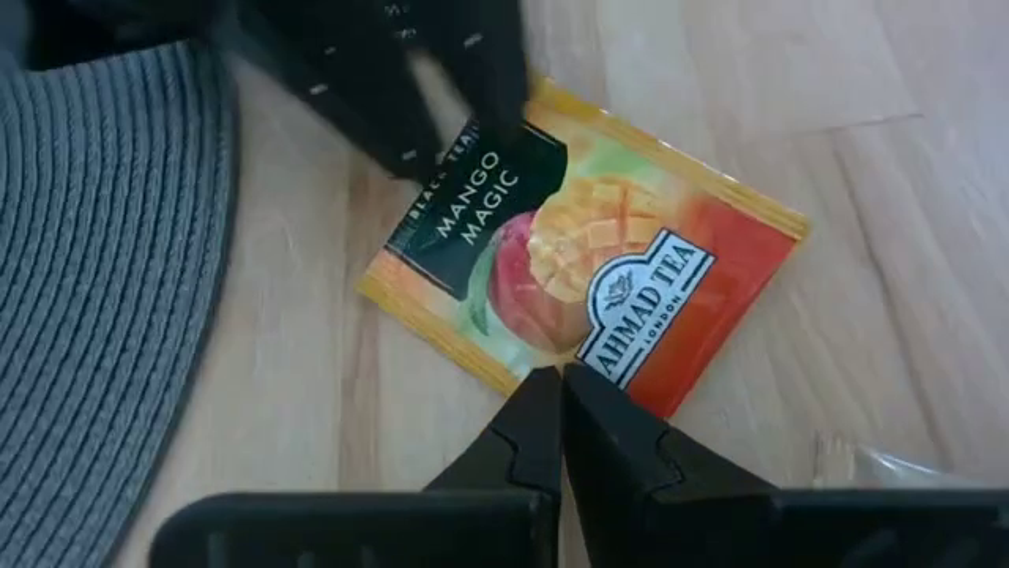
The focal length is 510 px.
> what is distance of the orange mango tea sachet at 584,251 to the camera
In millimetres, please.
About 99mm
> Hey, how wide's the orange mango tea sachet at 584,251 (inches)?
About 2.7in
